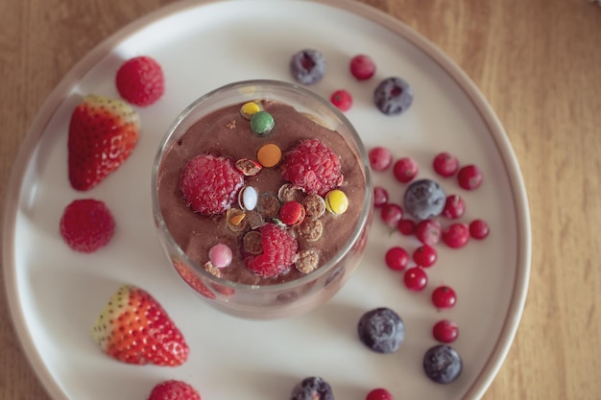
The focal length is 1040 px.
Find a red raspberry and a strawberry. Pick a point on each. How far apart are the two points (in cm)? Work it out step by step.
Red raspberry: pixel (210, 184), depth ≈ 34.3 cm
Strawberry: pixel (138, 330), depth ≈ 37.2 cm
Offset in the image plane ≈ 5.9 cm
Depth offset = 37.2 − 34.3 = 2.9 cm
Distance = √(offset in the image plane² + depth offset²) = √(5.9² + 2.9²) = 6.6 cm
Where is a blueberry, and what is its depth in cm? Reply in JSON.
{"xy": [381, 330], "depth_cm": 37.2}
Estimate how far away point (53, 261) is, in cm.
38.5
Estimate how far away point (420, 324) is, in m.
0.381
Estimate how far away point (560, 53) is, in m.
0.419
